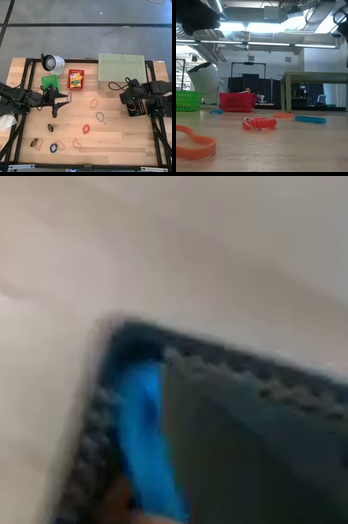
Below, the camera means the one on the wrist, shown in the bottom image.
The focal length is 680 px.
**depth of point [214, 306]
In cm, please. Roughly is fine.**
Approximately 24cm.

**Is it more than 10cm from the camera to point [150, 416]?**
Yes.

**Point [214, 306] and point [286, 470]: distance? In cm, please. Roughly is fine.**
Approximately 16cm.

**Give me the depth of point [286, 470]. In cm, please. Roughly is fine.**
Approximately 8cm.

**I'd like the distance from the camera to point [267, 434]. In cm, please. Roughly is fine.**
Approximately 9cm.

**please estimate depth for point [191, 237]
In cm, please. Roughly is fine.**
Approximately 24cm.

